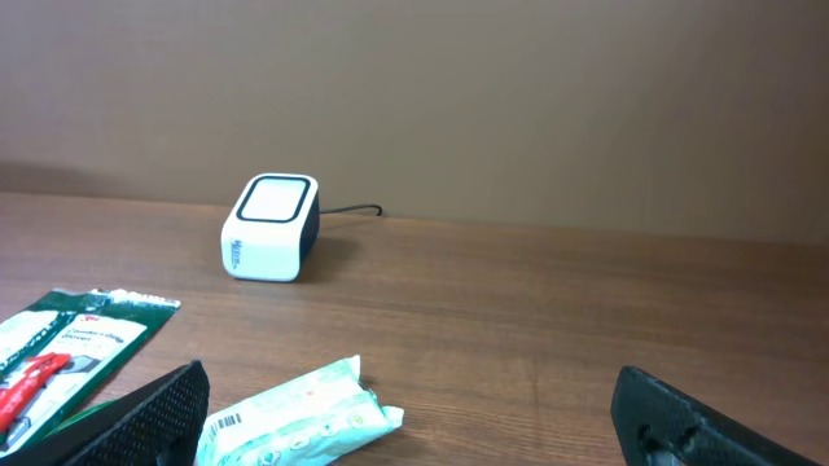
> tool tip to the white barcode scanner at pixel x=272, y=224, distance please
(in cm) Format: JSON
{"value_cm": 39.3}
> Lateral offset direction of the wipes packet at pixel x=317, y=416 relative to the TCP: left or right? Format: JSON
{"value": "left"}
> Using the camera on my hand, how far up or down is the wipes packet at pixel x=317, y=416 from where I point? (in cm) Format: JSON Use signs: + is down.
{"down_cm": 14.6}
